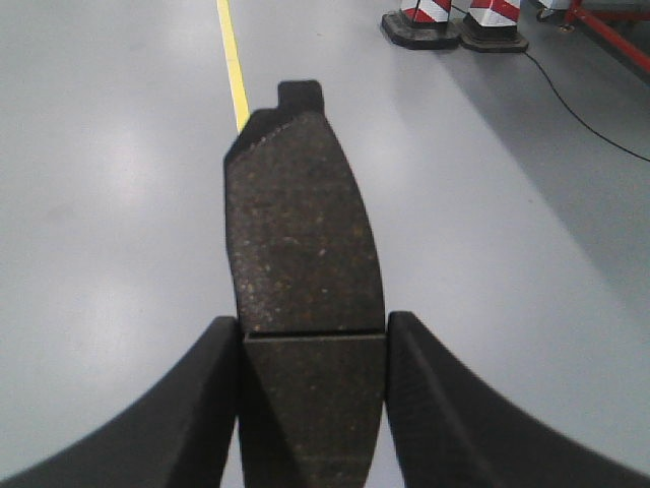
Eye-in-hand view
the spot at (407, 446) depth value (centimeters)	10.3
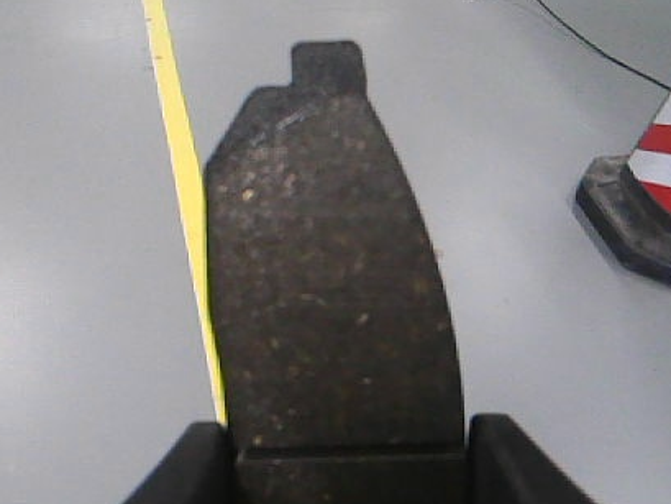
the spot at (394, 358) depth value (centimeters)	10.7
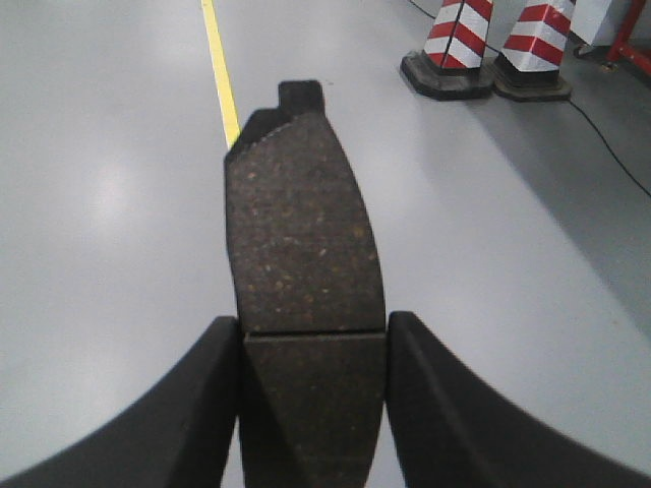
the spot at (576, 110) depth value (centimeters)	242.5
